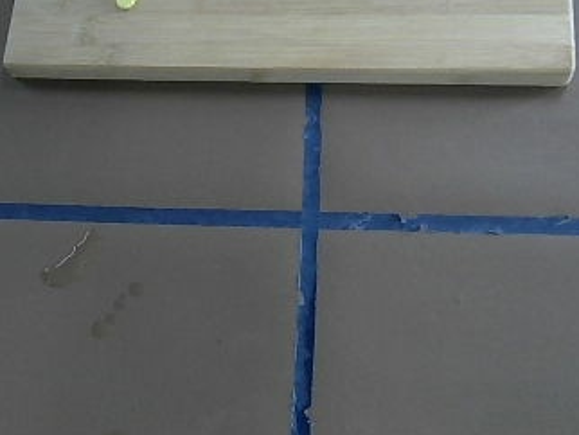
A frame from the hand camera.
Checking: how far is point [295, 103] from my camera right now (millimetres)? Use a full sentence. Answer: Point [295, 103] sits 484 millimeters from the camera.
Can you measure point [295, 103] to point [15, 268] (millimetres)? Use a full sentence. Answer: Between point [295, 103] and point [15, 268], the distance is 187 millimeters.
Give me the depth of point [207, 221]. Use millimetres. Use a full sentence. Answer: The camera depth at point [207, 221] is 467 millimeters.
What's the camera depth reading for point [401, 26] (millimetres)? Use a full sentence. Answer: Point [401, 26] has a depth from the camera of 472 millimeters.
Tell me the distance from the camera to point [243, 281]. Use millimetres. Use a full sentence. Answer: Measured from the camera, point [243, 281] is 455 millimeters away.
Point [218, 195] closer than 200 millimeters to the lens? Return a boolean. Answer: false
What depth would a depth sensor at the camera report for point [8, 266] (millimetres)? Use a full sentence. Answer: Seen from the camera, point [8, 266] lies at a depth of 470 millimeters.
